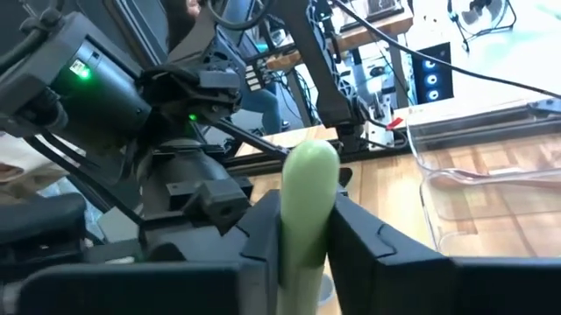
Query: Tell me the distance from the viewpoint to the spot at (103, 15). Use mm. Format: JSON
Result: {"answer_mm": 546}
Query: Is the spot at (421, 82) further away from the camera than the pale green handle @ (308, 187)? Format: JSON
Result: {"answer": true}
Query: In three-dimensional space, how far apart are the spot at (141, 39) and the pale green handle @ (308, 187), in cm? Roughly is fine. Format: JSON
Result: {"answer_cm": 61}
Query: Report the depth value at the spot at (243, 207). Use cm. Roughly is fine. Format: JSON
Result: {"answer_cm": 15}
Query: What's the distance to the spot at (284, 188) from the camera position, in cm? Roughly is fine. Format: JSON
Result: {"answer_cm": 8}
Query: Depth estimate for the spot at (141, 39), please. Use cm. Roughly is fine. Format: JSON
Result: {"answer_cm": 57}
